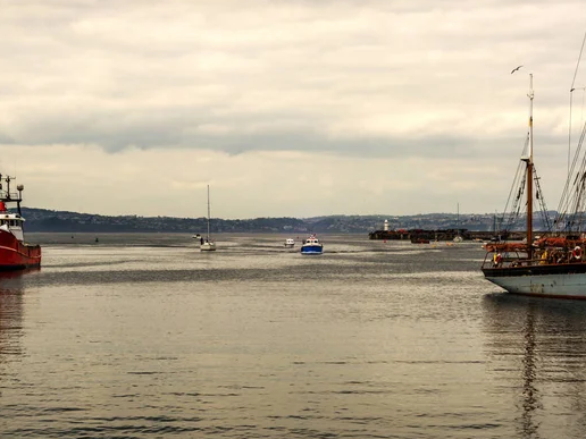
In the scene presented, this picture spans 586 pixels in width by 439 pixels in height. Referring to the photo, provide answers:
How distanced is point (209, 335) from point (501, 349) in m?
16.4

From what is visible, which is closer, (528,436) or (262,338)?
(528,436)

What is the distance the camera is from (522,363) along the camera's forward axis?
3446cm

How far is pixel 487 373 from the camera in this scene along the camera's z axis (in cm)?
3217

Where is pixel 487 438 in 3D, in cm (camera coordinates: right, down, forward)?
(592, 666, 2276)

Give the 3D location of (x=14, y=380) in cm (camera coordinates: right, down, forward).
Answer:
(-1123, 650, 3031)

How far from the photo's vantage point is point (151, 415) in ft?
83.1

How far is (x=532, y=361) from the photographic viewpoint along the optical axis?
34957 mm

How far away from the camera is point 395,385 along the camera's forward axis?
2992cm

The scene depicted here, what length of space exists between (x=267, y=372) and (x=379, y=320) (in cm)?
2035

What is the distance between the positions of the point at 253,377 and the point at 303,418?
21.8 feet

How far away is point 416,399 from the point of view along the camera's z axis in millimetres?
27305

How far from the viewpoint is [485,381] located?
30436 mm

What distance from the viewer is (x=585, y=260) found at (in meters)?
62.9

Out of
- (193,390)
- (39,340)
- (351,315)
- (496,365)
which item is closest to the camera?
(193,390)

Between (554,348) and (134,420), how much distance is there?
23.4 m

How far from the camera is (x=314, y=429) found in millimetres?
23834

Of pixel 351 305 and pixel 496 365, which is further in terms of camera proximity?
pixel 351 305

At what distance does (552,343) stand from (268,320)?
18865mm

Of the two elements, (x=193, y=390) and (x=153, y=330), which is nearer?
(x=193, y=390)

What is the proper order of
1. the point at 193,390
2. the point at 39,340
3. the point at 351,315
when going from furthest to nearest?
the point at 351,315 > the point at 39,340 > the point at 193,390

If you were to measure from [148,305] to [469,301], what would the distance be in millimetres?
28049

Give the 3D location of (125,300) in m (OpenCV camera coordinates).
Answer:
(-14.58, 7.02, 65.44)
